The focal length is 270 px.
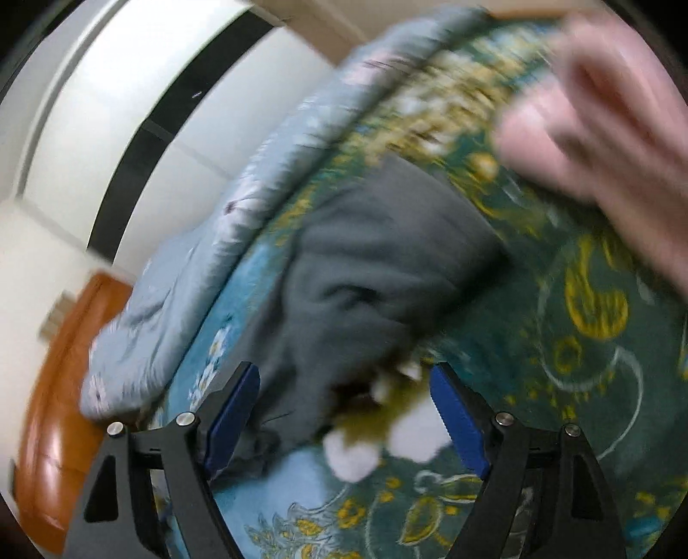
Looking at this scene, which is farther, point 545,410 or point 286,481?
point 286,481

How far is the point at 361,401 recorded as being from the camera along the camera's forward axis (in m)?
0.178

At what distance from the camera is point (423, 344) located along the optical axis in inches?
6.45

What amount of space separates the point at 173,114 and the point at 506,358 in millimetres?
1900

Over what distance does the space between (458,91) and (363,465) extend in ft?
1.434

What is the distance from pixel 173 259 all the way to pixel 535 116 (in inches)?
55.48

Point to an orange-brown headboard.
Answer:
(60,387)

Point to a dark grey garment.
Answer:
[374, 275]

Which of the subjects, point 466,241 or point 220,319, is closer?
point 466,241

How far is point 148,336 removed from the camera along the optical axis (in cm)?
77.0

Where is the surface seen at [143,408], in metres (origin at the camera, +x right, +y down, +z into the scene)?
(-0.750, 0.424, 0.714)

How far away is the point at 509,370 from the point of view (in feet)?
0.381

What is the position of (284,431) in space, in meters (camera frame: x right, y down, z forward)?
(-0.050, 0.117, 0.201)

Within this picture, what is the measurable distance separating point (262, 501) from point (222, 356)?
27.6cm

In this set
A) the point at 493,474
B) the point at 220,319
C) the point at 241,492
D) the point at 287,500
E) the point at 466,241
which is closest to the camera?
the point at 493,474

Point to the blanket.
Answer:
[572,353]

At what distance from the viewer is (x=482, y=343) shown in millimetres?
135

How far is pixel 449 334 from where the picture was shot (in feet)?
0.503

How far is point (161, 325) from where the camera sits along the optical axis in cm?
70.9

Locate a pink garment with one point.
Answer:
(602, 129)

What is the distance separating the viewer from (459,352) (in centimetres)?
14.3
